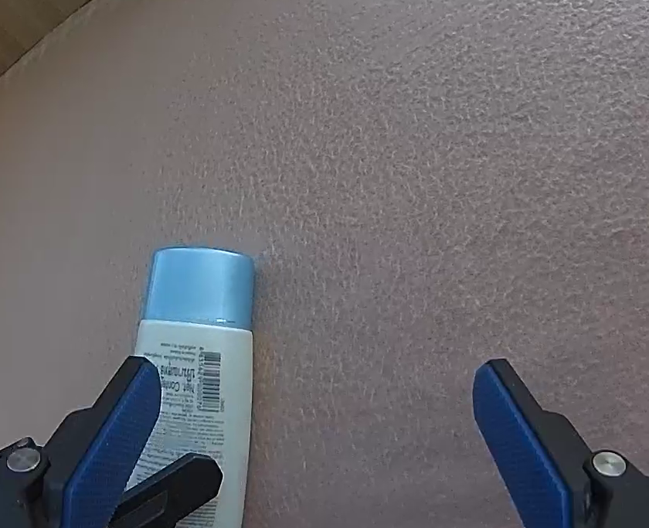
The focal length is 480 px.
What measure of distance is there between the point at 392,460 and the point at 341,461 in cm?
1.9

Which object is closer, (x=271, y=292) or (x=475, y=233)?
(x=475, y=233)

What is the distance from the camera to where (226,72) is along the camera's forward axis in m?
0.24

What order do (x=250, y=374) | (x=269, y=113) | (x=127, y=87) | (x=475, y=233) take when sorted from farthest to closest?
1. (x=127, y=87)
2. (x=269, y=113)
3. (x=250, y=374)
4. (x=475, y=233)

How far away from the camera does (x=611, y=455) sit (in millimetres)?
72

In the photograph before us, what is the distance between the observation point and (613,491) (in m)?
0.06

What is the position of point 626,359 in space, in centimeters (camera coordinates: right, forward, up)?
(9.0, 11.9, -3.0)

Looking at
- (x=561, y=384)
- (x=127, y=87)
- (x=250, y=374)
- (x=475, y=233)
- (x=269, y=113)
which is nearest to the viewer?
(x=561, y=384)

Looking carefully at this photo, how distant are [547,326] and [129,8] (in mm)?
388

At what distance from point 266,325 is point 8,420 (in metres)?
0.24

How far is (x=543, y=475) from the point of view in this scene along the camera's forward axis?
7.4 cm

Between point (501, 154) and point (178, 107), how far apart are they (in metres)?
0.18

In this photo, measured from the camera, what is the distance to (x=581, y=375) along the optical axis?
0.13 meters

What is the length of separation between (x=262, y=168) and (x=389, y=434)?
124mm

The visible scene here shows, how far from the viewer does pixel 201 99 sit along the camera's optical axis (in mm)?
244

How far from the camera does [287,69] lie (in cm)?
21.7

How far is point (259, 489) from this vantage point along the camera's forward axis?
0.554ft

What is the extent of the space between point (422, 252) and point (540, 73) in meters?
0.08

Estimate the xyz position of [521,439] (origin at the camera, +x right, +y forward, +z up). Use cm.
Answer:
(3.9, 8.5, -3.5)

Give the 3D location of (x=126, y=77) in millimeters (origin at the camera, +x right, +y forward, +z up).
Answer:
(-141, 299, 131)

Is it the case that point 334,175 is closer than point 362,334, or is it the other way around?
point 362,334

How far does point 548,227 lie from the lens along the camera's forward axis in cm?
14.1
